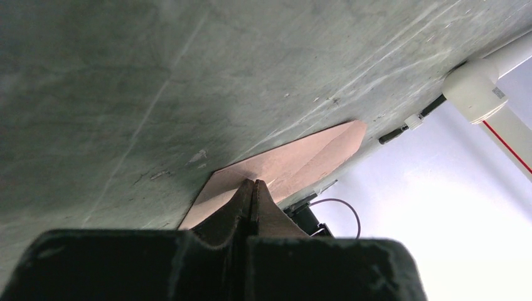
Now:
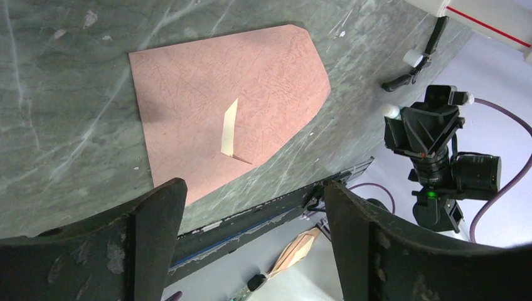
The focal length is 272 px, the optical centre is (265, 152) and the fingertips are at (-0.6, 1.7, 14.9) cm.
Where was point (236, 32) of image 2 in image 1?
[313, 134]
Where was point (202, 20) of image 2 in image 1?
[295, 131]
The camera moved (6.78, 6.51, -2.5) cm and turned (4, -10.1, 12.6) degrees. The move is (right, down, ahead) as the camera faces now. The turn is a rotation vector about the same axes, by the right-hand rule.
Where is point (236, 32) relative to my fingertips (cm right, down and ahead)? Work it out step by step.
Same point in image 1: (313, 134)
Lens distortion: small
Without the rotation = (313, 134) rotated by (-4, 10.1, -12.6) degrees = (361, 137)
Disparity in x = 361 − 236 = 125 px
Pixels from centre = 361 − 265 = 96 px
Depth = (focal length × move right − pixels from centre × move ahead) / disparity = (272 × 6.78 − 96 × (-2.5)) / 125 = (1844.16 − (-240)) / 125 = 2084.16 / 125 = 16.7 cm
Right of the camera = (x − centre x) × depth / focal length = (236 − 265) × 16.7 / 272 = -1.8 cm
Down from the camera = (y − centre y) × depth / focal length = (32 − 152) × 16.7 / 272 = -7.4 cm
Offset = (right, down, depth) − fingertips = (-1.8, -7.4, 16.7) − (-0.6, 1.7, 14.9) = (-1.2, -9.1, 1.8) cm
Between the fingers? no
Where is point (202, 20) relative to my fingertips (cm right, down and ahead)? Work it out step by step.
Same point in image 1: (295, 131)
Lens distortion: small
Without the rotation = (295, 131) rotated by (-4, 10.1, -12.6) degrees = (341, 138)
Disparity in x = 341 − 202 = 139 px
Pixels from centre = 341 − 265 = 76 px
Depth = (focal length × move right − pixels from centre × move ahead) / disparity = (272 × 6.78 − 76 × (-2.5)) / 139 = (1844.16 − (-190)) / 139 = 2034.16 / 139 = 14.6 cm
Right of the camera = (x − centre x) × depth / focal length = (202 − 265) × 14.6 / 272 = -3.4 cm
Down from the camera = (y − centre y) × depth / focal length = (20 − 152) × 14.6 / 272 = -7.1 cm
Offset = (right, down, depth) − fingertips = (-3.4, -7.1, 14.6) − (-0.6, 1.7, 14.9) = (-2.8, -8.8, -0.3) cm
Between the fingers? no
